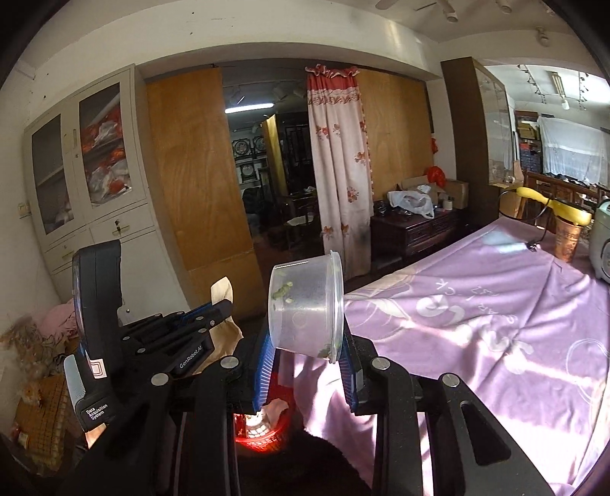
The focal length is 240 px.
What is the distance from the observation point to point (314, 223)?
10.183ft

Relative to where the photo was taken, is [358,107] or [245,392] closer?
[245,392]

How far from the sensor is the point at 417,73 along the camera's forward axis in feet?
5.238

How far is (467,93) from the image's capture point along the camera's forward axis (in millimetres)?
1472

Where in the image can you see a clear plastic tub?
(305, 305)

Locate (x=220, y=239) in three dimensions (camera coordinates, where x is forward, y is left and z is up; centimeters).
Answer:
(154.7, 59.6, 14.5)

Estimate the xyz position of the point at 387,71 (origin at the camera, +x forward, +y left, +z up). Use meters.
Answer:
(1.605, -0.774, 1.807)

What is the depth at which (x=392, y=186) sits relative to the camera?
205.2cm

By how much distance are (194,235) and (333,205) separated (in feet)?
3.551

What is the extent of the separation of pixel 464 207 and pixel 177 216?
8.387ft

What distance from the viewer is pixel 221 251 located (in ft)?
5.174

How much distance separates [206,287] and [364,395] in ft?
5.619

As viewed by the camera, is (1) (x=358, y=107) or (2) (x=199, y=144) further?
(1) (x=358, y=107)

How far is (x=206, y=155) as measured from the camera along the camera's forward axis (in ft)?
4.316

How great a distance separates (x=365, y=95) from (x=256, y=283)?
72.34 inches

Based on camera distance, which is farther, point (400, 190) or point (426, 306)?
point (400, 190)

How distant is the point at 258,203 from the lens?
393.5cm

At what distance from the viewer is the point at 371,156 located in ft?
6.058

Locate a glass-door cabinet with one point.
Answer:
(88, 153)
